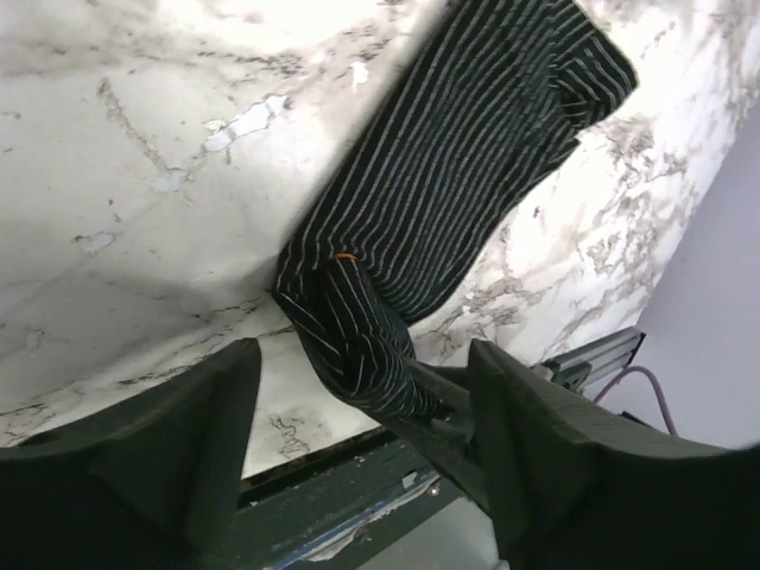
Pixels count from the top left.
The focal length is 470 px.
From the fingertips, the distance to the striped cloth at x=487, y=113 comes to 4.3 inches.
